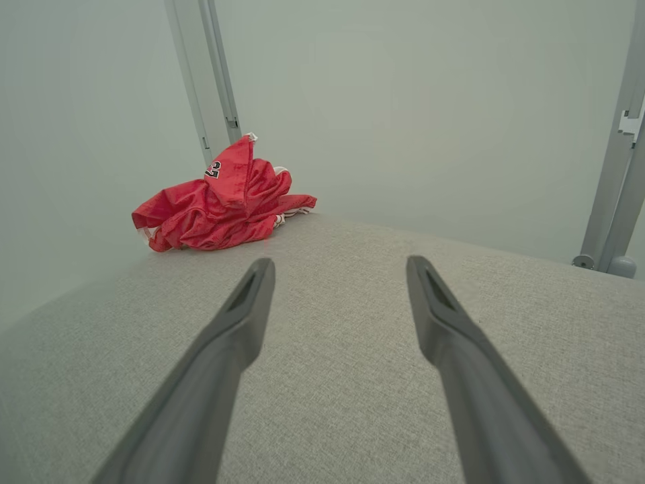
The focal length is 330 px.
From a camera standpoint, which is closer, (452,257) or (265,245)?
(452,257)

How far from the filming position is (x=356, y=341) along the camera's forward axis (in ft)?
0.97

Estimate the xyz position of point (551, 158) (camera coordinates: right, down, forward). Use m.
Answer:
(0.420, -0.153, 0.594)

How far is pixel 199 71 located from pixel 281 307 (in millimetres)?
880

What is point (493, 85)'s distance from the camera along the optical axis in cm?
60.4

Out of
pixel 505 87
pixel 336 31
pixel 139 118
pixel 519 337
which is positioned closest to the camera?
pixel 519 337

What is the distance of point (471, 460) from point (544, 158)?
2.263ft

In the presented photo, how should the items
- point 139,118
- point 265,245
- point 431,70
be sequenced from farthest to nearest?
point 139,118
point 431,70
point 265,245

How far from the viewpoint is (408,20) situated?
25.46 inches

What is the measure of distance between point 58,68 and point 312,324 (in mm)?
829

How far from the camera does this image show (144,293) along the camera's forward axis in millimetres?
426

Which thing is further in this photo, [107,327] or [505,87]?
[505,87]

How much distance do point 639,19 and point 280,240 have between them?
2.051ft

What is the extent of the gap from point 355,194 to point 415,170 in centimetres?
19.1

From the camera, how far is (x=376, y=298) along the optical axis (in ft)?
1.14

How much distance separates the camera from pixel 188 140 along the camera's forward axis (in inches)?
38.11

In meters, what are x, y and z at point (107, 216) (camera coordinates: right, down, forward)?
(-0.549, -0.064, 0.848)

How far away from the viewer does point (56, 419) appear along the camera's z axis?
0.29m

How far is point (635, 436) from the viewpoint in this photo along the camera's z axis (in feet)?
0.63

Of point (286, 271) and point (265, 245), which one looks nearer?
point (286, 271)

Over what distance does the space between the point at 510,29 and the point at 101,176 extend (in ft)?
3.07

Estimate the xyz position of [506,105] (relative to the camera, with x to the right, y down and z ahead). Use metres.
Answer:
(0.343, -0.254, 0.605)

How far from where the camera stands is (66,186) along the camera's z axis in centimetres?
76.9
